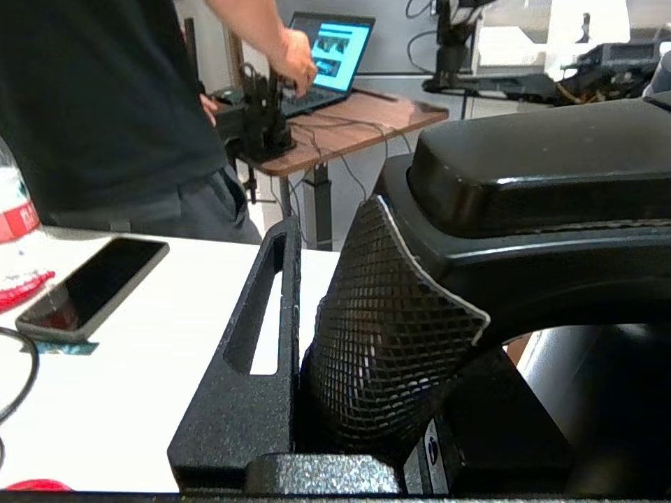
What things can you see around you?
I can see a phone and part of a clear bottle on a white table, a large black object held against black mesh, a person in dark clothes, and a laptop on a brown desk with cables.

Range to pixel 291,235? Answer in inches.
4.6

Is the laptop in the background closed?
No, the laptop is open with its screen lit.

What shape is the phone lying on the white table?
A flat rectangle with rounded corners.

